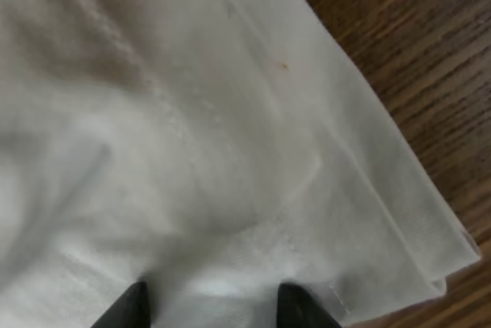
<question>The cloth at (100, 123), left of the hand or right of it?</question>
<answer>Left for the cloth at (100, 123).</answer>
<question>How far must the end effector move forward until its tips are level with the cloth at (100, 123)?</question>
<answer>About 9 millimeters.</answer>
